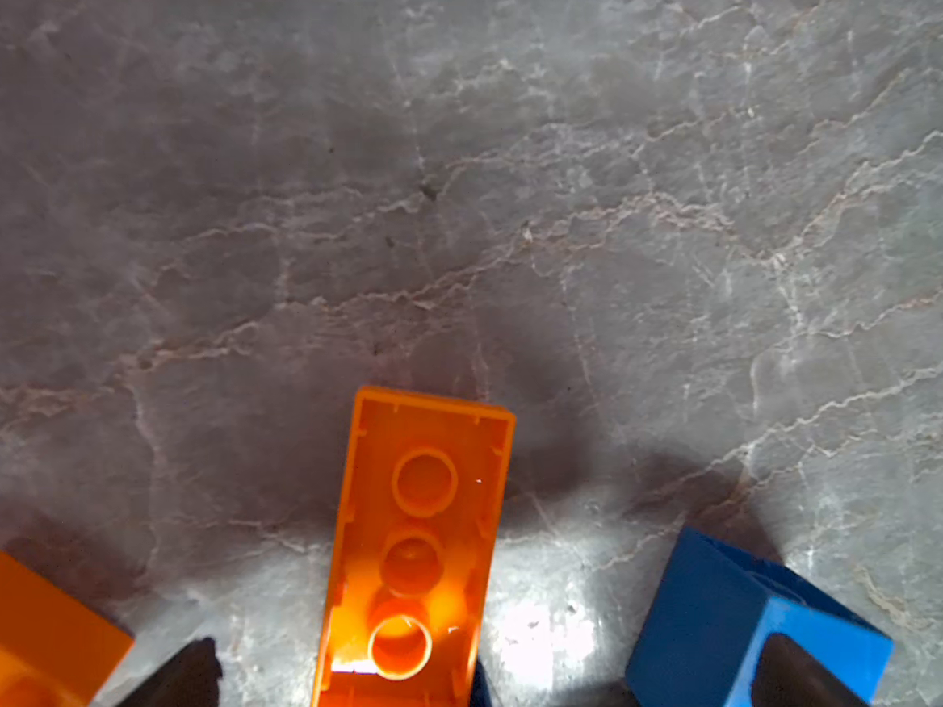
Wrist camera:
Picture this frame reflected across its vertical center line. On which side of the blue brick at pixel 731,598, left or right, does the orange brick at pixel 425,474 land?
Right.

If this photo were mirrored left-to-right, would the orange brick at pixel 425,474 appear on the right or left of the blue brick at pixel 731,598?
Right.

